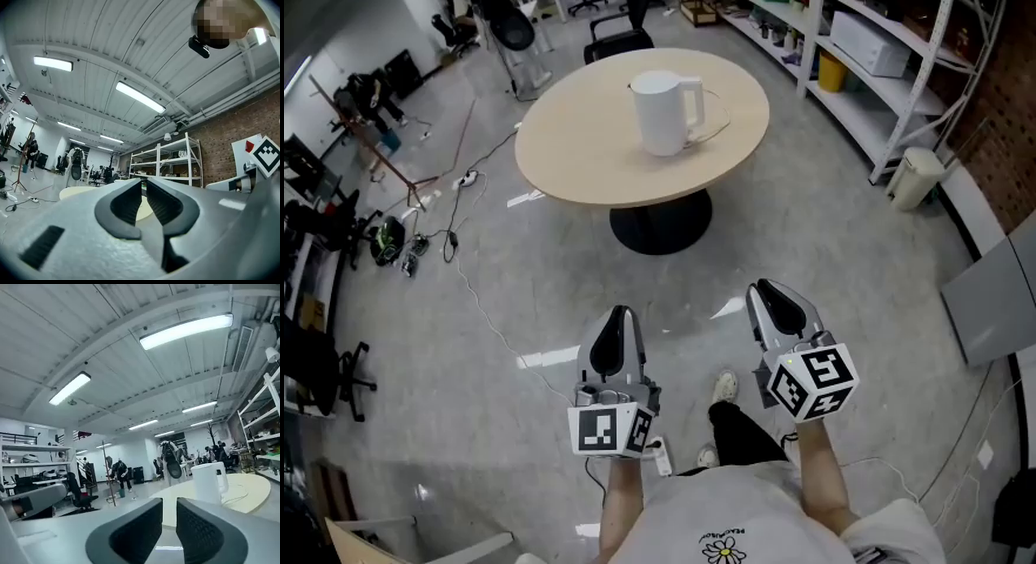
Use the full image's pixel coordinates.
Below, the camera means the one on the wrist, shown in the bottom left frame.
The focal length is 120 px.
How far from the camera would you say the kettle at column 207, row 482 is? 0.51 m
What's the distance from my viewpoint to pixel column 261, row 473? 1.90 m
Which sits in front relative to the camera, pixel column 258, row 461 or pixel column 97, row 505? Pixel column 258, row 461
Which one is deeper in the image, pixel column 80, row 373 or pixel column 127, row 415? Pixel column 127, row 415
Estimate how far from the lens pixel column 148, row 362 is. 2.39 m
What's the range from the camera to pixel column 238, row 339? 1.65 m
